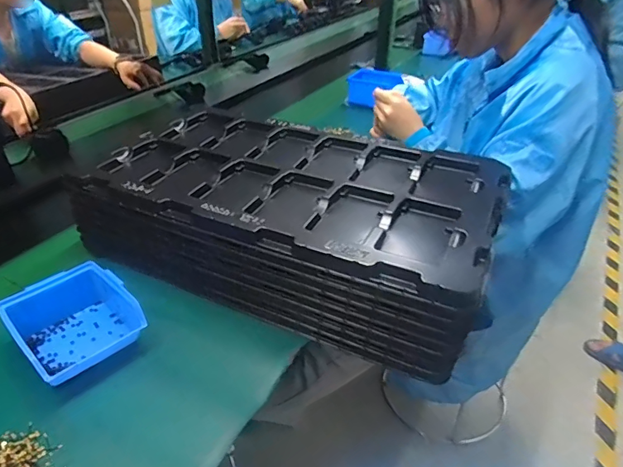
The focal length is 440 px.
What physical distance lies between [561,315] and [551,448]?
0.500 m

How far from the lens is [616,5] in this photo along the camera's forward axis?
1923 mm

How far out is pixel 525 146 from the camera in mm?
727

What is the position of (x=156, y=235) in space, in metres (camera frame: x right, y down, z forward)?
(-0.211, 0.003, 0.576)

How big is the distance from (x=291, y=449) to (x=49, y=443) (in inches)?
34.58

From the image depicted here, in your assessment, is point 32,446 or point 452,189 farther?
point 452,189

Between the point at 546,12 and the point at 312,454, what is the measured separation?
42.96 inches

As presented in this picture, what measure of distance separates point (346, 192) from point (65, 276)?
0.377m

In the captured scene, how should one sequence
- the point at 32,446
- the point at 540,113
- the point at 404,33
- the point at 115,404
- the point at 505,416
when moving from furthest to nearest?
the point at 404,33
the point at 505,416
the point at 540,113
the point at 115,404
the point at 32,446

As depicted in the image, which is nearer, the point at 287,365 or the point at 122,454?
the point at 122,454

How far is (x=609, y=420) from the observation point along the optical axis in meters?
1.232

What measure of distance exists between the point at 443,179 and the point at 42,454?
0.599 metres

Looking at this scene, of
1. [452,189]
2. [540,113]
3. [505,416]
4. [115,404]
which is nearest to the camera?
[115,404]

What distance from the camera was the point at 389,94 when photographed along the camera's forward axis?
830 millimetres

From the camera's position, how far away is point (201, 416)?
43.6 centimetres

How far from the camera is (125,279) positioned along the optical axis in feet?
2.010

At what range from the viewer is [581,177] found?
2.538 ft

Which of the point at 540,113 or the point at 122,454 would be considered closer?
the point at 122,454

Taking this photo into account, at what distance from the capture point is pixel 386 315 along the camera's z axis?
476mm

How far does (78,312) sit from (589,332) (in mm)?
1540

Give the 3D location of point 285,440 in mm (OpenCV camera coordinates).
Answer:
(-73, 573, 1159)

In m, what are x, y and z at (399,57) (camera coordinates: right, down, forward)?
(0.262, -0.529, 1.428)

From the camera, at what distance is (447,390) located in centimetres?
108.6
